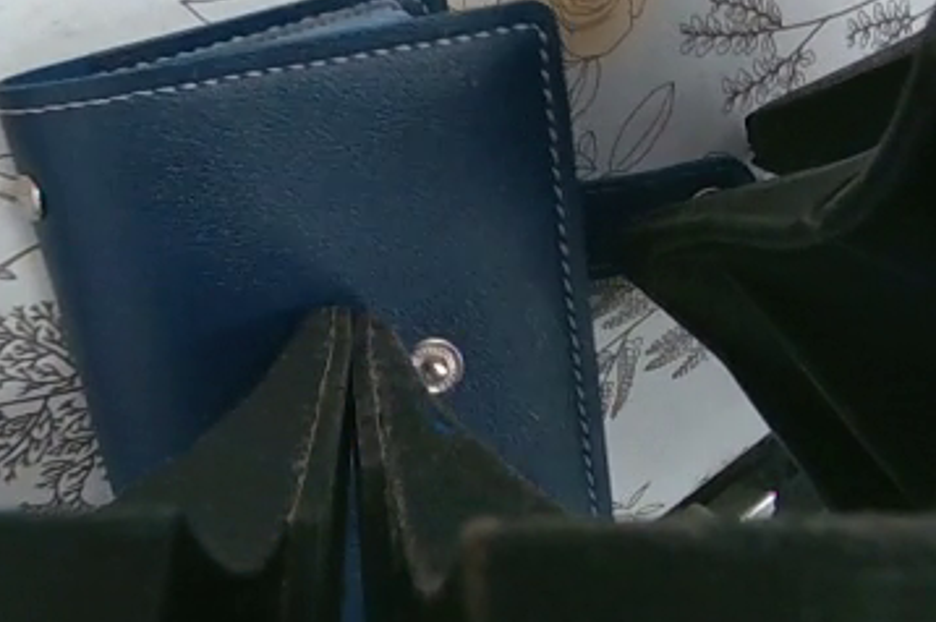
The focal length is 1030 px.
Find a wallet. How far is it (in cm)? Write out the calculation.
Position in the image: (356, 150)
Opposite edges: (58, 301), (582, 236)
Size in pixels = √((582 − 58)² + (301 − 236)²) = 528 px
Real size ≈ 7.9 cm
Depth = focal length × real size ÷ size in pixels = 1030 × 7.9 ÷ 528 = 15.4 cm
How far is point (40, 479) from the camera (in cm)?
16.4
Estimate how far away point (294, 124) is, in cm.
14.2
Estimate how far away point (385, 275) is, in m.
0.151
